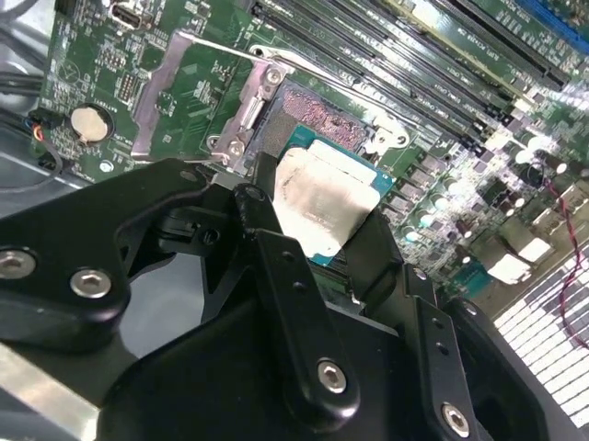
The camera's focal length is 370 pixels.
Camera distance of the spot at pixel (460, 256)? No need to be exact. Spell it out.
Two hundred fifty-one millimetres.
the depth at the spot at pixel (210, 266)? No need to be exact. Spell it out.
One hundred eleven millimetres.
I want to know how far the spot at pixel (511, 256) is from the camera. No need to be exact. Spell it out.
Two hundred twenty-four millimetres.
